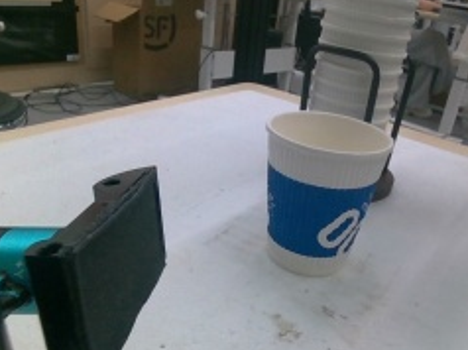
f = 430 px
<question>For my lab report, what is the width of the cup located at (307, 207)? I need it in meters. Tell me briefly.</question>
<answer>Just about 0.064 metres.</answer>
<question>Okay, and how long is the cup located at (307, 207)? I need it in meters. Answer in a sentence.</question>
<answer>I'd say 0.111 metres.</answer>
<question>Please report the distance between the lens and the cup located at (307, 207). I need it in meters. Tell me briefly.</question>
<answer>Around 0.253 metres.</answer>
